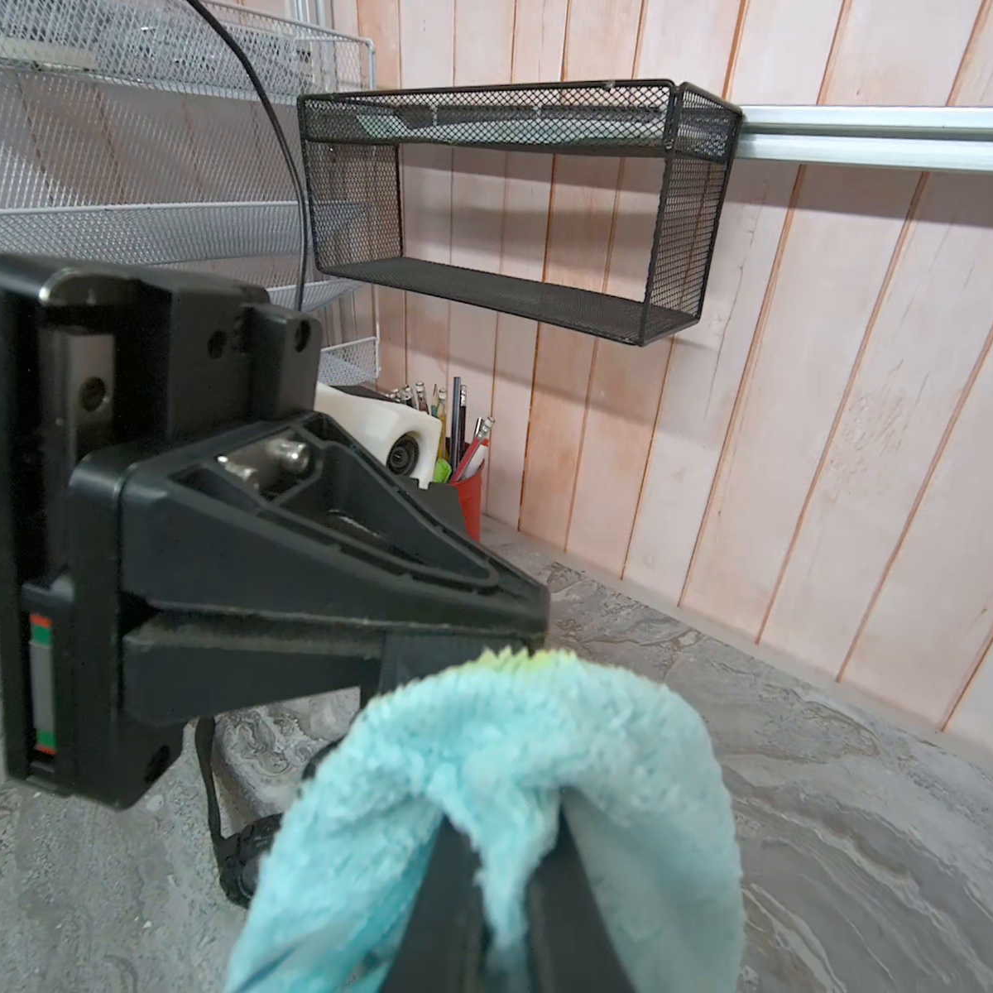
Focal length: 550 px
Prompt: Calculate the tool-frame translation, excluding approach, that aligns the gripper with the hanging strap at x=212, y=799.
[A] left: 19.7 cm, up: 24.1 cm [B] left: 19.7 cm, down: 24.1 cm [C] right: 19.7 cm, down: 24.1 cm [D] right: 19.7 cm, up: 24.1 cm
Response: B

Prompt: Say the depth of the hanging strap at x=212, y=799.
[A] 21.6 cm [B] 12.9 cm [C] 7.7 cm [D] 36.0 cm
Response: D

